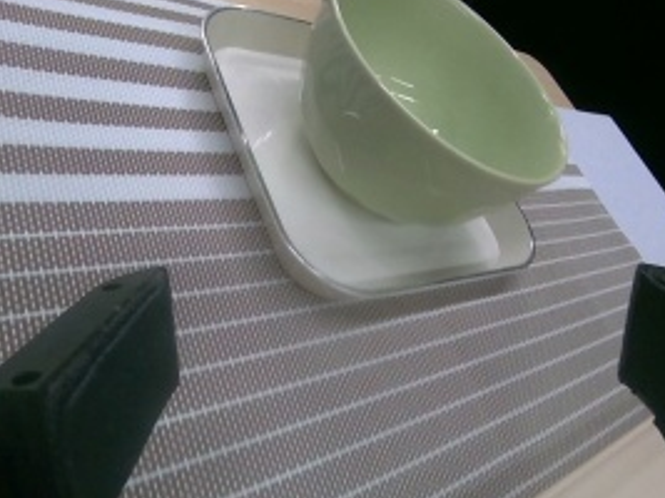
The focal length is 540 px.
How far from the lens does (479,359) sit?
9.04 inches

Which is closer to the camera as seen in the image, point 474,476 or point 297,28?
point 474,476

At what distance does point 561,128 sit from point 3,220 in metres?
0.22

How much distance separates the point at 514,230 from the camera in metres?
0.28

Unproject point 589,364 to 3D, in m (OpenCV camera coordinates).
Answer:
(0.131, 0.059, 0.270)

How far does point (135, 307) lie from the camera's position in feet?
0.26

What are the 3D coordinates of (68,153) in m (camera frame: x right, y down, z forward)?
(-0.088, -0.032, 0.183)

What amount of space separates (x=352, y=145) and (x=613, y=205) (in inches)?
11.21

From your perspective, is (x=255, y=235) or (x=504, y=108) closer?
(x=255, y=235)

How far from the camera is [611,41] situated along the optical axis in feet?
3.81

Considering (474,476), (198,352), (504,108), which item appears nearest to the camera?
(198,352)

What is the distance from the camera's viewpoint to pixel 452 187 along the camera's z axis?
0.19m

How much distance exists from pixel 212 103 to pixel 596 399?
22.6 cm

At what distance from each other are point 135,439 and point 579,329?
0.856 feet

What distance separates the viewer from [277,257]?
0.20m

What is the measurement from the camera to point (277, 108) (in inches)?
9.74

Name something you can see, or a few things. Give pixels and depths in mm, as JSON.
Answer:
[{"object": "plate", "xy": [367, 242], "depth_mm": 229}]

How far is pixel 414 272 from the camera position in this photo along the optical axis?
0.774 ft
